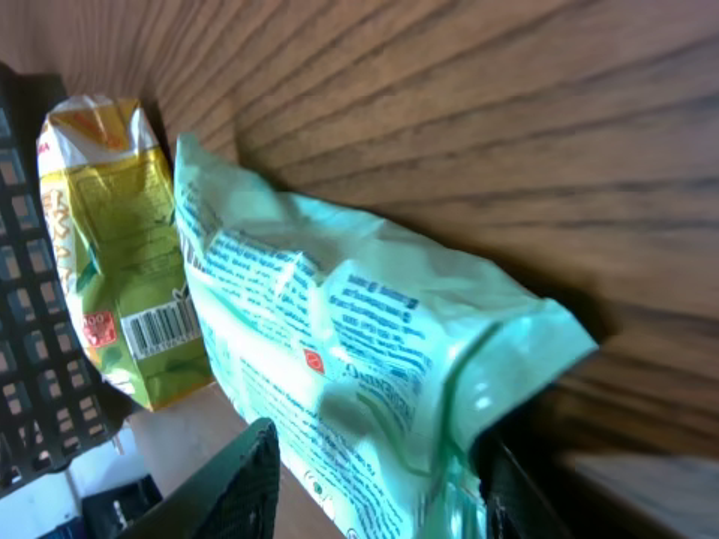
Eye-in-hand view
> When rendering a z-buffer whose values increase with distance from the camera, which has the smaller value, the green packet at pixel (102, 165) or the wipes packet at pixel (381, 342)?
The wipes packet.
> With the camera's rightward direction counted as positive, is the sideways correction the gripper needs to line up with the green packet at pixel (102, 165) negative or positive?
Negative.
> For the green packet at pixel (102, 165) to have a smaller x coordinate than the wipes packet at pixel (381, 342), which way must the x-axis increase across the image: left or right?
Right.
